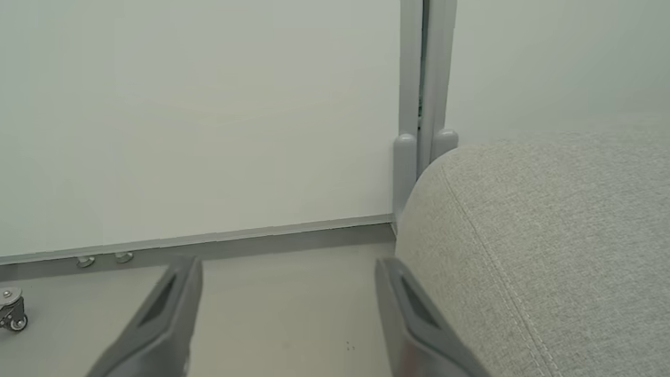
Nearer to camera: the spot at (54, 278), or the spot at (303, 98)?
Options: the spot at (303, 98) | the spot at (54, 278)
the spot at (303, 98)

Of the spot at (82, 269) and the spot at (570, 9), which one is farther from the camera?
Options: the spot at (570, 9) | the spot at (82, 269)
the spot at (82, 269)

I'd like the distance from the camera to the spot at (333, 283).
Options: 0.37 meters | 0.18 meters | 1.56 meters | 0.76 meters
0.76 meters

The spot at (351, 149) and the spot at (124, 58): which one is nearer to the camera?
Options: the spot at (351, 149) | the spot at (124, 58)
the spot at (124, 58)

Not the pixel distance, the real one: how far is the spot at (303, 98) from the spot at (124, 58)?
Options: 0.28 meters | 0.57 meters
0.28 meters

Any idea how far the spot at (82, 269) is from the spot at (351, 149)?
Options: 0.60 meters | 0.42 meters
0.60 meters

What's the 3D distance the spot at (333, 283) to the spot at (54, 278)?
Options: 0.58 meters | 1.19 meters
0.58 meters

